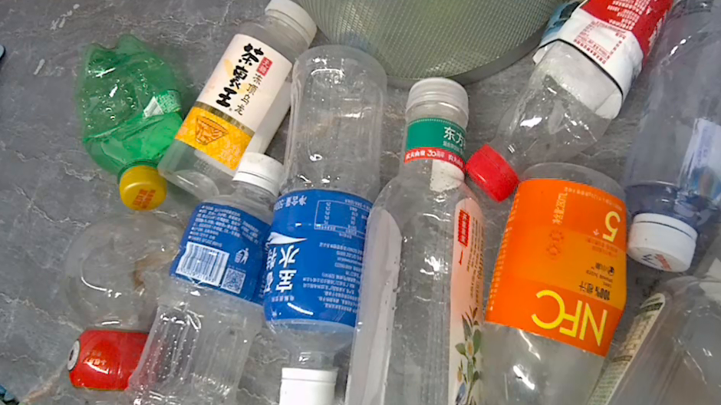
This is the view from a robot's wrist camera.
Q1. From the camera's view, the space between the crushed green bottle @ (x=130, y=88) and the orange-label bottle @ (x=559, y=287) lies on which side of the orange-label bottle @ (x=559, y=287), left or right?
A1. Left.

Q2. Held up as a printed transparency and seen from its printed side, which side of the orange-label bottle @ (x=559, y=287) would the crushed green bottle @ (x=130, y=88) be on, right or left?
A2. Left.

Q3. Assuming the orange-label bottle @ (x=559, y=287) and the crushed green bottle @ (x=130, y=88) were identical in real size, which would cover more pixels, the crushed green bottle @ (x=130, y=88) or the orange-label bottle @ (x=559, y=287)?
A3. The orange-label bottle.

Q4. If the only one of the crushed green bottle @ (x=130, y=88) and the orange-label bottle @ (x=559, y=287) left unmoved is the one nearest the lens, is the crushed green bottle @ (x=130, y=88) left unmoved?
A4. No.

